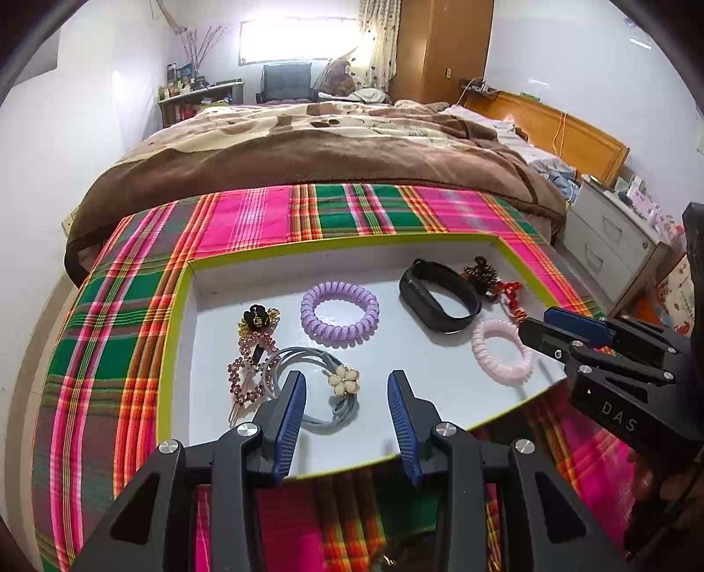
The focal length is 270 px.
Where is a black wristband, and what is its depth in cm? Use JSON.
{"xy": [414, 291], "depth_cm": 18.9}
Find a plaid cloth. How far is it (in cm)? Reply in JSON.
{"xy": [260, 217], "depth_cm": 27.4}
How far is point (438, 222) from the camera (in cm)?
29.4
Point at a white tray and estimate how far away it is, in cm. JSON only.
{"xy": [216, 288], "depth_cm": 18.9}
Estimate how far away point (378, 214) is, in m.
0.290
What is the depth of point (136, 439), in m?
0.112
